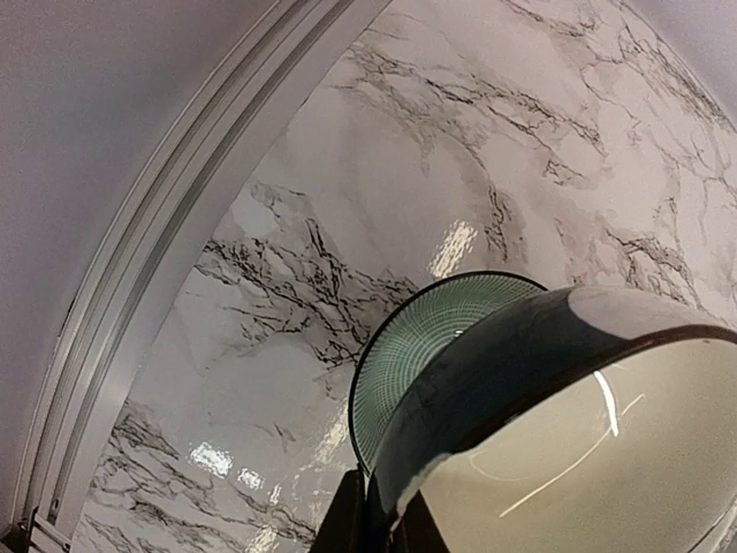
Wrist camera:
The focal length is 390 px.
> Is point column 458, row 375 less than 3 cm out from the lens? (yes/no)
no
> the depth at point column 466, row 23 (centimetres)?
about 21.0 cm
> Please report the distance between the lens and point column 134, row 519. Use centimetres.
about 18.6 cm
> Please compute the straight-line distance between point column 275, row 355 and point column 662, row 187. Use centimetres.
about 29.5 cm
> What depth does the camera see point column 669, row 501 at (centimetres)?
about 9.0 cm
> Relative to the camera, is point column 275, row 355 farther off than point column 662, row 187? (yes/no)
no
